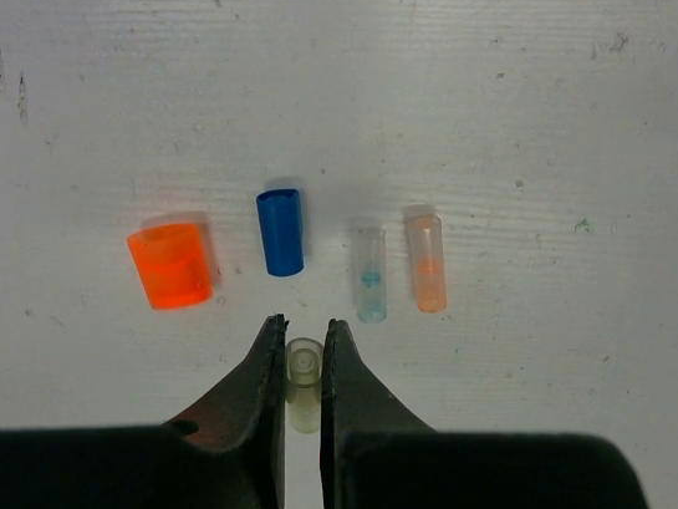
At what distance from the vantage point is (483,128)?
0.580ft

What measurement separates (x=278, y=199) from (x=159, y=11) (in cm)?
7.4

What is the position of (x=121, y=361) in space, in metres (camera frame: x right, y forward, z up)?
(-0.099, 0.222, -0.049)

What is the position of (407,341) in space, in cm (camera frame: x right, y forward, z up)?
(3.0, 21.6, -3.9)

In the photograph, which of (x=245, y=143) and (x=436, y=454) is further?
(x=245, y=143)

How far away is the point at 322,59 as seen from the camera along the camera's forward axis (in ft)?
0.55

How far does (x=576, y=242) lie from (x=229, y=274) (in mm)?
143

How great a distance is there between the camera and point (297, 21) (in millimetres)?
163

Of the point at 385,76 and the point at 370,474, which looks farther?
the point at 385,76

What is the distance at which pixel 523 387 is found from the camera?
0.23m

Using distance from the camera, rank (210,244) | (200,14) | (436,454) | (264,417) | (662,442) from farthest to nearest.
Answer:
(662,442)
(210,244)
(200,14)
(264,417)
(436,454)

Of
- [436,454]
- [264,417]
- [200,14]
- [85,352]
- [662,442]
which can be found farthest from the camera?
[662,442]

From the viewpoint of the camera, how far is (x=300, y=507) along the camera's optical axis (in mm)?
260

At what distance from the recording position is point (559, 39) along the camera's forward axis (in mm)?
164

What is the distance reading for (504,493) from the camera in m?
0.03

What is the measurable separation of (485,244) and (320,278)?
69 mm

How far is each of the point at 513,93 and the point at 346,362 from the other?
0.12 m

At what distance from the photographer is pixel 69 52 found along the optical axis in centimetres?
16.8

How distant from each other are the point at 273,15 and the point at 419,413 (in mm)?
183

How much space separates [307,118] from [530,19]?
0.08 meters

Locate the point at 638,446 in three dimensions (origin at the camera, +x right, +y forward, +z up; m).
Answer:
(0.151, 0.241, -0.097)

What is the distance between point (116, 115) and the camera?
17.6 cm

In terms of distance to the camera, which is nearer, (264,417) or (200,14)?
(264,417)
